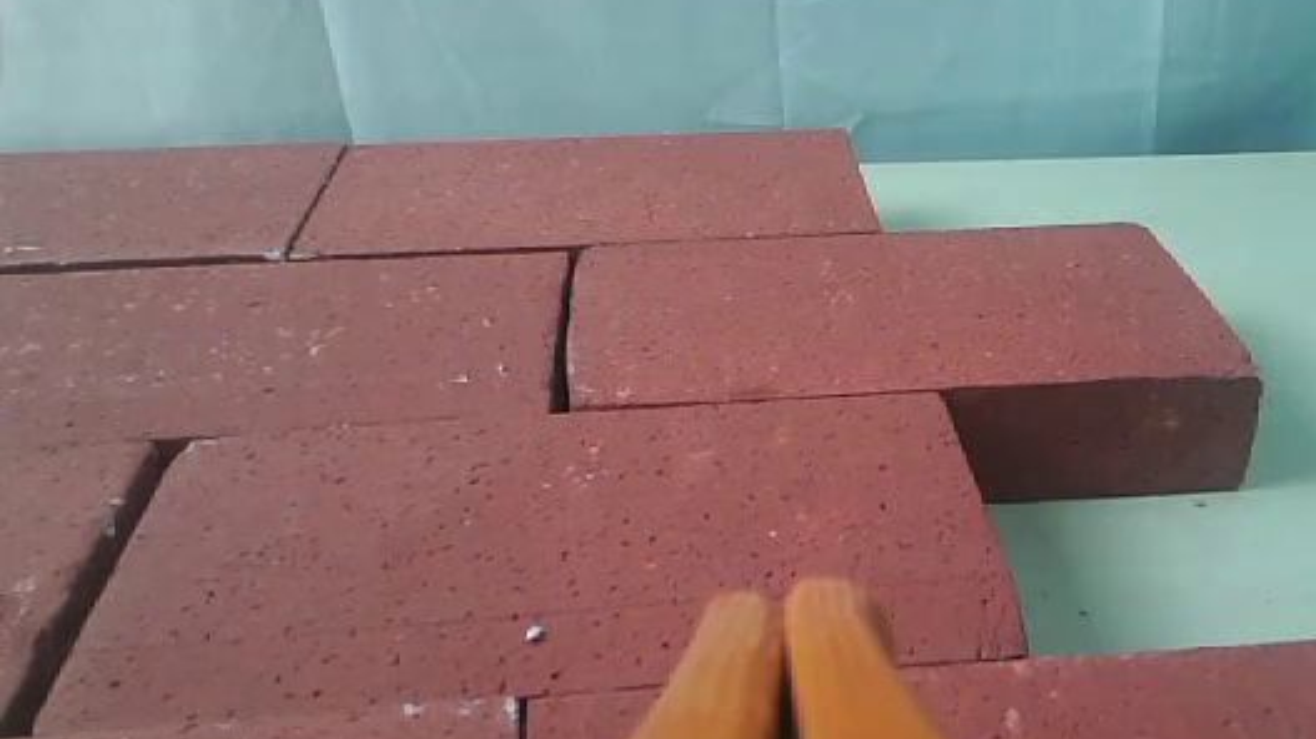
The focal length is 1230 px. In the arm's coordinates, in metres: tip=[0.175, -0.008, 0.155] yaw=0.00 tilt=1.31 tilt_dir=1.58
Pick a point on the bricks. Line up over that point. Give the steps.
Bricks: pixel (550, 520)
Spot straight below the gripper: below the picture
Gap right in the picture ~ -0.070 m
Gap up in the picture ~ 0.179 m
Picture right, in the arm's axes = (cos(yaw), sin(yaw)) = (cos(0.00), sin(0.00)) = (1.000, 0.000)
Picture up, in the arm's axes = (-sin(yaw), cos(yaw)) = (0.000, 1.000)
Move = gap right * picture right + gap up * picture up = -0.070 * (1.000, 0.000) + 0.179 * (0.000, 1.000) = (-0.070, 0.179) m
Target = tip + move = (0.175, -0.008) + (-0.070, 0.179) = (0.105, 0.171) m
Length of the move = sqrt((-0.070)**2 + 0.179**2) = 0.192 m
Lined up to begin with (within 0.02 m)? 0.192 >= 0.02, so no
